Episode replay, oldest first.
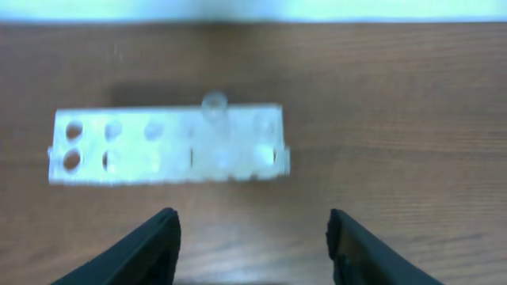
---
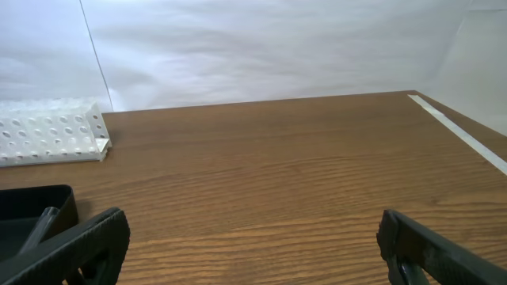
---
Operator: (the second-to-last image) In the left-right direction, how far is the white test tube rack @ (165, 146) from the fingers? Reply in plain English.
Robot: For the white test tube rack @ (165, 146): 2.8 inches to the left.
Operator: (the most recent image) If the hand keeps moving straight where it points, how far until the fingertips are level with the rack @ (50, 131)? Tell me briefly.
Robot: Around 11.4 inches forward.
